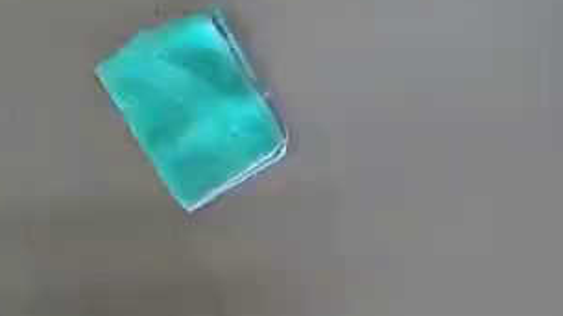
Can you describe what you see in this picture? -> A folded turquoise cloth with pale edges is lying on a plain greyish-brown surface.
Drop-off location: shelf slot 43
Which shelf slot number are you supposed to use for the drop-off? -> The drop-off is shelf slot 43.
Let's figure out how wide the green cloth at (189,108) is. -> From the image, the width of the green cloth at (189,108) is estimated at 0.117 m.
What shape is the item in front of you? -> Roughly rectangular
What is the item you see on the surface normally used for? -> It looks like a cloth, which is normally used for wiping or cleaning things.
